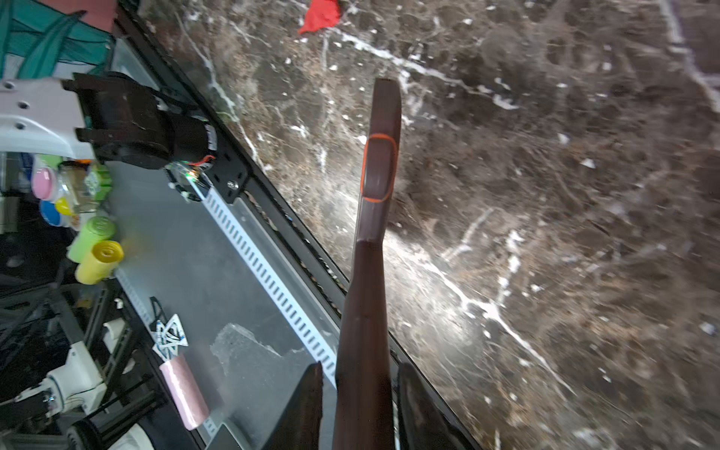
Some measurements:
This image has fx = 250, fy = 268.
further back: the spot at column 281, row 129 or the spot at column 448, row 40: the spot at column 281, row 129
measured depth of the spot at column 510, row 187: 241 mm
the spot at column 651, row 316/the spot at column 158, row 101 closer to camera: the spot at column 651, row 316
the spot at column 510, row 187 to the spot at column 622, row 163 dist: 80 mm
